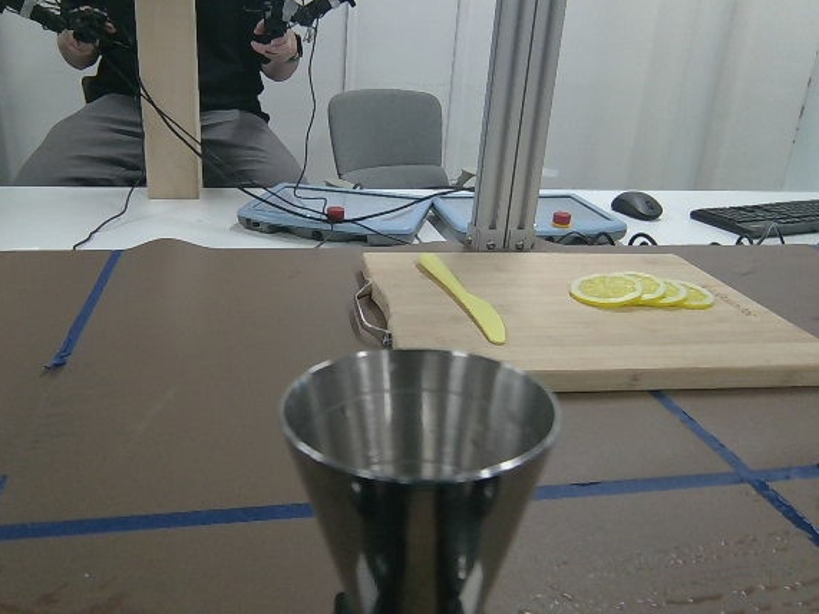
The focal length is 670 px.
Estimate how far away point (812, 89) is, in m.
2.092
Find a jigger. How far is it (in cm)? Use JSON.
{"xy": [419, 448], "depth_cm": 14.7}
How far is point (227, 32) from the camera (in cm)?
153.6
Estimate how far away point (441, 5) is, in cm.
246.9
